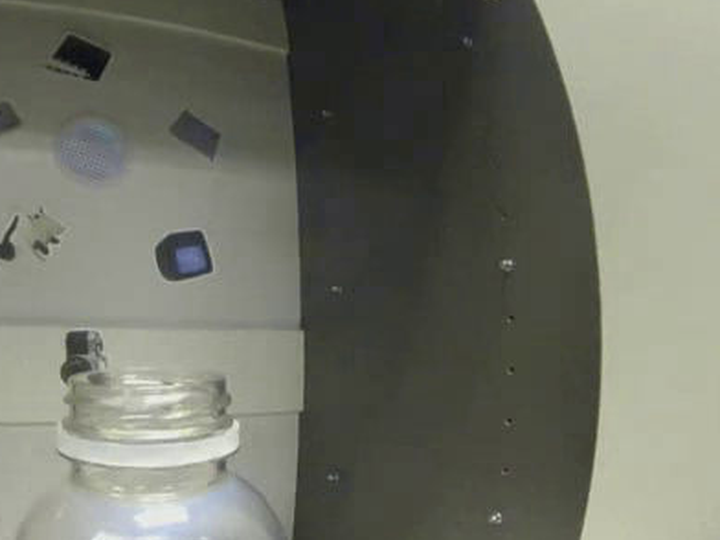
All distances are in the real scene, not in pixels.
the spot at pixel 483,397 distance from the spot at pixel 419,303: 85 millimetres
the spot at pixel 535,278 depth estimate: 320 millimetres
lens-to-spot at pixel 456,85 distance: 372 millimetres
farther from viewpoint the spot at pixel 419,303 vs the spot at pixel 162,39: The spot at pixel 162,39
